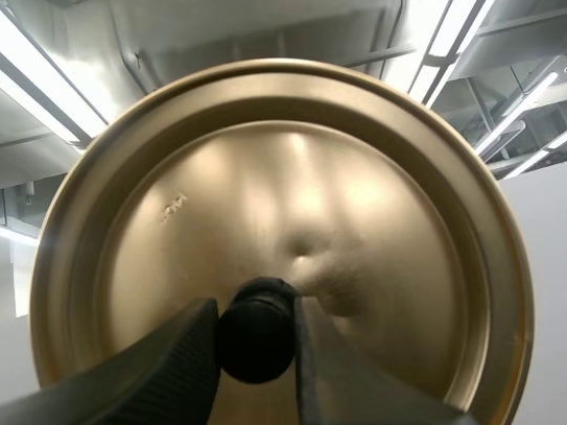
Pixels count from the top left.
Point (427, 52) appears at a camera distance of 2.24 meters.
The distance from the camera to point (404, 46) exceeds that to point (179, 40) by 0.31 meters.
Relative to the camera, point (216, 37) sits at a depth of 2.04 meters.
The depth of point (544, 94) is 3.57 meters.
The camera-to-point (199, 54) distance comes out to 2.12 meters.
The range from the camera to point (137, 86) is 2.22 meters.
